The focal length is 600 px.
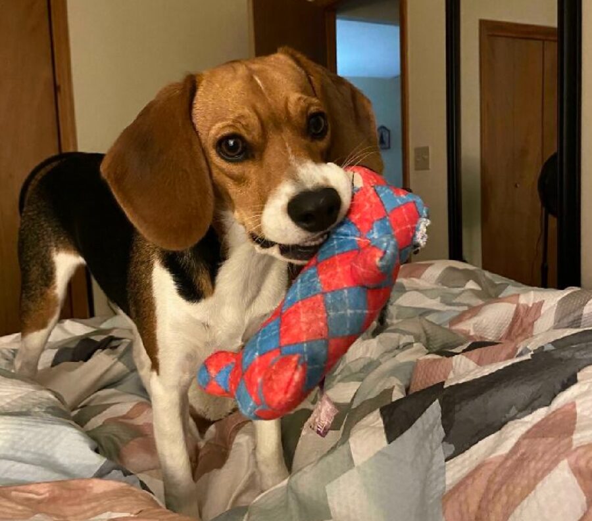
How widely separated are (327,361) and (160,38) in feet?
10.6

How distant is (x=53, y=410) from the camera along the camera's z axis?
4.32 ft

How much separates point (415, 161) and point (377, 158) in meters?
2.33

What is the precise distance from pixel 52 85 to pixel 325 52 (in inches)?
71.1

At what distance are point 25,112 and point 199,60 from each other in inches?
42.4

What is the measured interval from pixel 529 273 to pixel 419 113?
3.97 feet

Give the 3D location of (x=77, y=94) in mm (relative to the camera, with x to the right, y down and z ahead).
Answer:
(-1238, -938, 3404)

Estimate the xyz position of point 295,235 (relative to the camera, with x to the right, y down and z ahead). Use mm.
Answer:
(-1, -39, 950)

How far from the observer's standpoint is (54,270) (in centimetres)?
178

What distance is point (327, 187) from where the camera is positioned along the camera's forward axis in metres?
0.94

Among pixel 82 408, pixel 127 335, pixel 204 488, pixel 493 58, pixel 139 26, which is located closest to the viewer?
pixel 204 488

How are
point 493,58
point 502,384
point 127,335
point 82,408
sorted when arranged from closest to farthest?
point 502,384
point 82,408
point 127,335
point 493,58

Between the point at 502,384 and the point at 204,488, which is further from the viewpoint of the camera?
the point at 204,488

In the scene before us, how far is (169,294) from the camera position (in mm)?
1227

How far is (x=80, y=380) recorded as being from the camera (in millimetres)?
1786

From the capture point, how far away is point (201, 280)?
3.98ft

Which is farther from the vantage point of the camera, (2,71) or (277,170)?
(2,71)

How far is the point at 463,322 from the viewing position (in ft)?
6.08

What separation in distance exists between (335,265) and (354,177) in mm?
196

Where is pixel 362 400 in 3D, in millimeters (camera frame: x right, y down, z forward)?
(148, 311, 1335)

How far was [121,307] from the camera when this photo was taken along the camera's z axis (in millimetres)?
1679

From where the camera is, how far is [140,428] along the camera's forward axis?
1537mm
